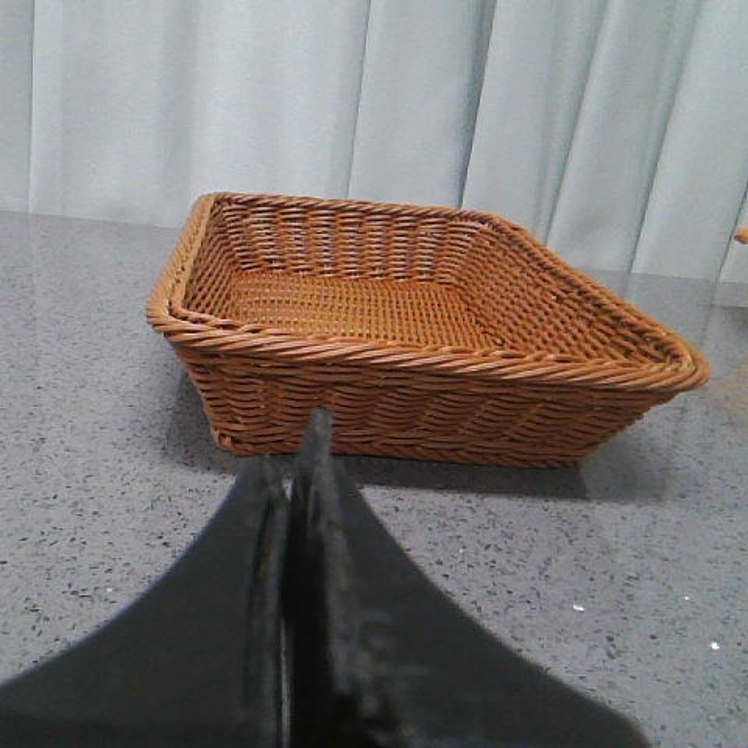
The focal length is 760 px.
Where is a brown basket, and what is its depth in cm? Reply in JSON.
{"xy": [446, 366], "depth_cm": 29.8}
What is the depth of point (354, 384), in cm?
30.7
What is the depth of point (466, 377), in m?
0.302
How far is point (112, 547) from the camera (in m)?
0.273
